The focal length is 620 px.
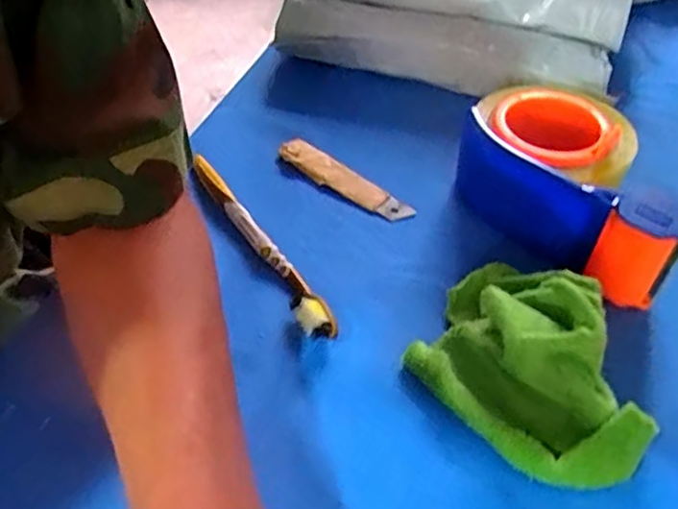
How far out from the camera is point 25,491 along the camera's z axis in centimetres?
28.1

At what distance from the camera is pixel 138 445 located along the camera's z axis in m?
0.247

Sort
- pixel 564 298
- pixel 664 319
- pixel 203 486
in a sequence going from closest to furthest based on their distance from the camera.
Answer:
pixel 203 486, pixel 564 298, pixel 664 319

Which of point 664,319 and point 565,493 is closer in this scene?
point 565,493

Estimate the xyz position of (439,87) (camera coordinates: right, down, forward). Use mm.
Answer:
(80, -133, 493)

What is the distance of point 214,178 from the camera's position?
421 millimetres

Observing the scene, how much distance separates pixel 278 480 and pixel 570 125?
11.61 inches

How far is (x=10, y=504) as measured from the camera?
27.6 centimetres

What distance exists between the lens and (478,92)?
1.547 feet

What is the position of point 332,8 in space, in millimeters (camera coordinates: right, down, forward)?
(-5, -200, 500)

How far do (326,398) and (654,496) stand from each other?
0.163 metres

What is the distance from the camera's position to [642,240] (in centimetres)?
32.7

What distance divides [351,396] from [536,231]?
158 mm

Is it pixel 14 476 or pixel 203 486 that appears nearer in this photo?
pixel 203 486

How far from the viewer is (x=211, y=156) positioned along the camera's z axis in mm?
436

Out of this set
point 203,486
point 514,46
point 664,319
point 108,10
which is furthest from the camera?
point 514,46

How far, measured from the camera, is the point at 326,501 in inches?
11.33

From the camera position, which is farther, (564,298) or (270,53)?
(270,53)

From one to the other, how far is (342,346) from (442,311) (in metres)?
0.063

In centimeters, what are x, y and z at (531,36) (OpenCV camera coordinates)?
(14.8, -16.7, 47.4)

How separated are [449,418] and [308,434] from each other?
0.236 ft

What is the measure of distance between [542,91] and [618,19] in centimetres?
10.8

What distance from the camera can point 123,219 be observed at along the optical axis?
0.992 feet
